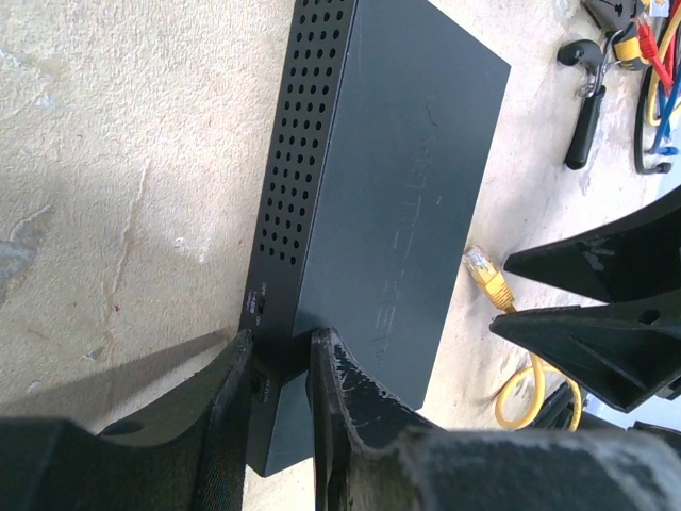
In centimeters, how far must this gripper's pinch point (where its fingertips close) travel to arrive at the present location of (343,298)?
2.1

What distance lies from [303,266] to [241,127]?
0.045 meters

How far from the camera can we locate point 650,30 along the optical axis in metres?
0.375

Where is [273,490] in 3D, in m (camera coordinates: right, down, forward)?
(-0.029, 0.102, 0.195)

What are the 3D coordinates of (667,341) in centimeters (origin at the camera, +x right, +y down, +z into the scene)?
(15.6, 4.1, 22.6)

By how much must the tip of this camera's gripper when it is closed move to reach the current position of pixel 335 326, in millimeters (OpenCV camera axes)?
(15, -2, 7)

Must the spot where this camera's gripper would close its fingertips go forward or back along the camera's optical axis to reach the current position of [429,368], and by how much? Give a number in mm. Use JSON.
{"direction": "forward", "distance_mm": 66}

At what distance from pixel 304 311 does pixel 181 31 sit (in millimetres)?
84

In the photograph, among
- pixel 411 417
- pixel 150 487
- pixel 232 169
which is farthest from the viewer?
pixel 232 169

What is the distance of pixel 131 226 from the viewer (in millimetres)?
117

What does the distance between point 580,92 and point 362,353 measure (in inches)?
10.73

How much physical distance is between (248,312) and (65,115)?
0.079 m

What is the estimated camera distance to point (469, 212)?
0.662 ft

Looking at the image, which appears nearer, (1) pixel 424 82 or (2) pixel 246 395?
(2) pixel 246 395

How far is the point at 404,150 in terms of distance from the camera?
0.514 feet

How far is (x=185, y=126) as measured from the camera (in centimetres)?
12.1

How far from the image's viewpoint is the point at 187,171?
0.125 metres

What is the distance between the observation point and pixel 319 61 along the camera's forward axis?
13.1cm

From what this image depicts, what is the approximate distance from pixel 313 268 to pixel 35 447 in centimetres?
10.9

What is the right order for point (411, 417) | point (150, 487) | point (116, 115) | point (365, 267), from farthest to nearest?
point (365, 267) > point (116, 115) > point (411, 417) > point (150, 487)

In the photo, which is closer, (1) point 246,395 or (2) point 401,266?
(1) point 246,395

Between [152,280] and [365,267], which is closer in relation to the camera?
[152,280]

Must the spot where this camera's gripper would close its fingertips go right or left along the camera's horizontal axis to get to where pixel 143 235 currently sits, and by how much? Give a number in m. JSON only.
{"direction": "left", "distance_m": 0.037}

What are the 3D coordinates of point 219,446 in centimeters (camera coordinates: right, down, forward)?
(-2.1, 3.4, 7.9)

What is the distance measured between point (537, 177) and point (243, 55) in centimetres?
25.0

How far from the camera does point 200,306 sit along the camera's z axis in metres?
0.141

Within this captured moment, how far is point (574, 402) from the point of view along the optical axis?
1.749 ft
